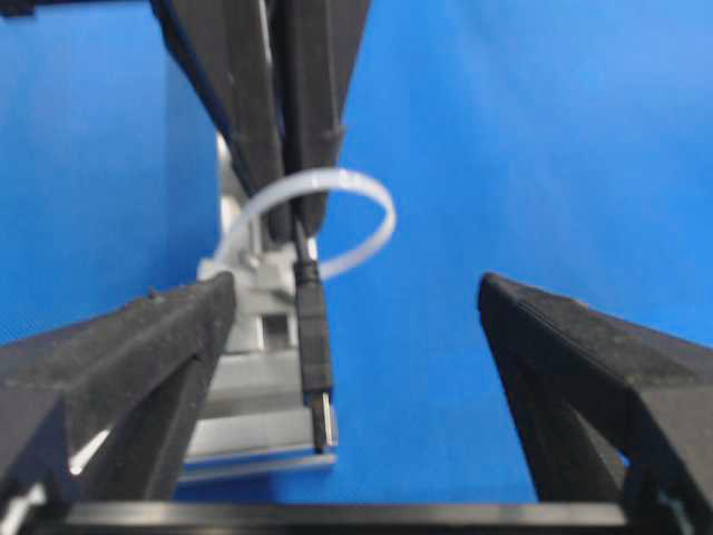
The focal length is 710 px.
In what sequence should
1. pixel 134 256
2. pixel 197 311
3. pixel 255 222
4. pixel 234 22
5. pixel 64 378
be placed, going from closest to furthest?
1. pixel 64 378
2. pixel 197 311
3. pixel 234 22
4. pixel 255 222
5. pixel 134 256

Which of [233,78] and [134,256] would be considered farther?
[134,256]

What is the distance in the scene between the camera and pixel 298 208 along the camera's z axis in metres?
0.187

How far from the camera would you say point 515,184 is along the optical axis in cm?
26.6

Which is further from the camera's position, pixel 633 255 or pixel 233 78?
pixel 633 255

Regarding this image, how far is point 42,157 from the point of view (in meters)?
0.261

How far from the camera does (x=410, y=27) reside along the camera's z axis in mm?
309

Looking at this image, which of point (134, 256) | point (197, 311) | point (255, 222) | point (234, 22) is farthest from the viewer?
point (134, 256)

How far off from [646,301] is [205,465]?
0.156 m

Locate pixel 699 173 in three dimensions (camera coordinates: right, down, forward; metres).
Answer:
(0.138, -0.035, 0.274)

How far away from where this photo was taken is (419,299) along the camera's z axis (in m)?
0.238

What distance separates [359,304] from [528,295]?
4.35 inches

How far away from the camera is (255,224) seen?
20.6 cm

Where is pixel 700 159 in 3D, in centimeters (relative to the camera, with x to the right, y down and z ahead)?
(14.0, -4.1, 27.8)

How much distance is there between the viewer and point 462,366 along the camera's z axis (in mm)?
226

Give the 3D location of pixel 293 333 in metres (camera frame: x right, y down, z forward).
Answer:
(-0.014, 0.020, 0.199)

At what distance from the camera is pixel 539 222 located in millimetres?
257

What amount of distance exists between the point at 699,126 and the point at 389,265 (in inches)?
5.82

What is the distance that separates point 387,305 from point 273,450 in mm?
71

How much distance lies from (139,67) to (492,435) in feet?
0.647

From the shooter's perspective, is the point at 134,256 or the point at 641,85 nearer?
the point at 134,256

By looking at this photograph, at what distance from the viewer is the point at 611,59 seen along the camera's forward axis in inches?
12.05
